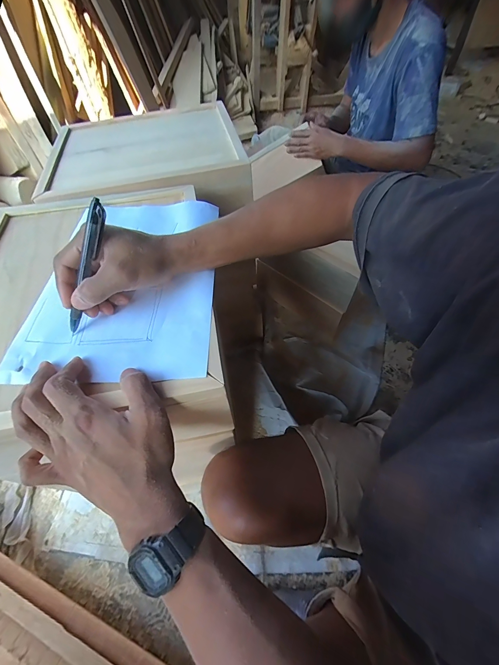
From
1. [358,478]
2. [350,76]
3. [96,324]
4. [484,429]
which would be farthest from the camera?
[350,76]

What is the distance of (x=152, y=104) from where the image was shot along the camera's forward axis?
1.568 metres

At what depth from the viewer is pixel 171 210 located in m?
0.424

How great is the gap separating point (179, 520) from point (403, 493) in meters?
0.227

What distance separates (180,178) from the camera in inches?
18.69

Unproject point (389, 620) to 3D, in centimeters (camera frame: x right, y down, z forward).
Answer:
(16.4, 33.8, 33.4)

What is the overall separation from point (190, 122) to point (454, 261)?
0.598m

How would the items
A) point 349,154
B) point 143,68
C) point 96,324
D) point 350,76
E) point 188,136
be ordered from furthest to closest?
point 143,68 → point 350,76 → point 349,154 → point 188,136 → point 96,324

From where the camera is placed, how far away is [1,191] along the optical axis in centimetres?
144.7

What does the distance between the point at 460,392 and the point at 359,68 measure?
1.241 metres

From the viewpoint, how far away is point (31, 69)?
1.282m

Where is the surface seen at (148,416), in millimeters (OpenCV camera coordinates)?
(-84, 70, 238)

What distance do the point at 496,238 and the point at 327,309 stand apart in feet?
2.299

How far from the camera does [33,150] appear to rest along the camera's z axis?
1.429 metres

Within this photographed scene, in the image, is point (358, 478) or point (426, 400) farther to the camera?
point (358, 478)

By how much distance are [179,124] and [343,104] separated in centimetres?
84.4

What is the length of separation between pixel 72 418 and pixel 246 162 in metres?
0.444

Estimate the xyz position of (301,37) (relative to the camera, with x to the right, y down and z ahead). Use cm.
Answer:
(29.2, -165.0, 159.5)

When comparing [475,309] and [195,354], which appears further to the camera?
[195,354]

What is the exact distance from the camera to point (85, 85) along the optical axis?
1454 mm

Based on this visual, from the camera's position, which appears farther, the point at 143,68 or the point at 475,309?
the point at 143,68

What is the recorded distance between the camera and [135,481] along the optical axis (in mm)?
228

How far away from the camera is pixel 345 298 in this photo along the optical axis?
80.7 cm
